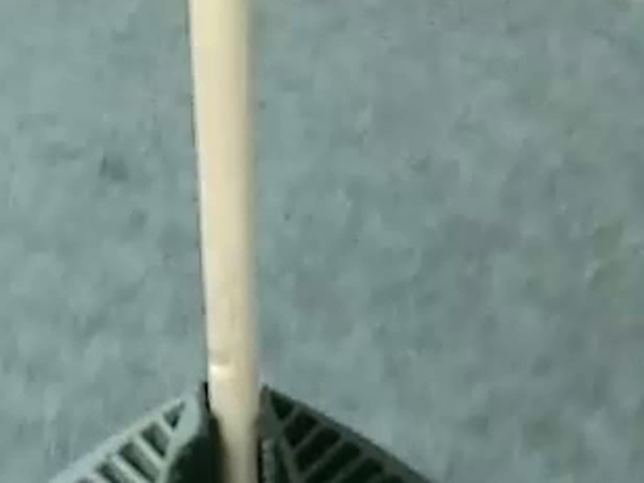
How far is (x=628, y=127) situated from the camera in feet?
1.00

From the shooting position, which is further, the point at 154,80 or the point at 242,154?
the point at 154,80

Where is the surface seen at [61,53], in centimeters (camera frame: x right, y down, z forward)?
(-8.3, -6.0, 30.5)

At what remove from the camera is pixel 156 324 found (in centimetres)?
24.3

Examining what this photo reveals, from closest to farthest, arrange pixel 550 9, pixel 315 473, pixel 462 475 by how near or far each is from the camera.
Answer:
pixel 315 473
pixel 462 475
pixel 550 9

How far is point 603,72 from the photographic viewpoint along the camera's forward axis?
320 millimetres

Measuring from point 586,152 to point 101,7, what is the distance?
6.55 inches

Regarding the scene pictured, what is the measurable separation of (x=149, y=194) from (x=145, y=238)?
1.6cm

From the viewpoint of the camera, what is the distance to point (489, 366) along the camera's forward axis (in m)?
0.24

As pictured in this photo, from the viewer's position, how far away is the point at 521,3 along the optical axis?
34.1 centimetres

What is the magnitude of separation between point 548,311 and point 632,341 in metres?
0.02

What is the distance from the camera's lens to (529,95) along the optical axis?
309 mm

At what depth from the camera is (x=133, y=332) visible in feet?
0.79

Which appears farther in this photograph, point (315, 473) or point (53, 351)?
point (53, 351)

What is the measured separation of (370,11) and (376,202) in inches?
3.48

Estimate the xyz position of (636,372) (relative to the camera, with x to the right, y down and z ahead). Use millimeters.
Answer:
(82, 34, 245)

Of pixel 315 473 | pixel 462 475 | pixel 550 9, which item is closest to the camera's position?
pixel 315 473

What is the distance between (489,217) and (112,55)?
0.431 ft

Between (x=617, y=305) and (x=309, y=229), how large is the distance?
0.286 feet

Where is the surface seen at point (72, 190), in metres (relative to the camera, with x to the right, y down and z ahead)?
(-0.071, -0.015, 0.269)

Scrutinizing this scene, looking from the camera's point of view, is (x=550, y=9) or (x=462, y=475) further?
(x=550, y=9)

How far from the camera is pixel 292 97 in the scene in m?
0.30

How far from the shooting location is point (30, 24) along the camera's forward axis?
12.29 inches
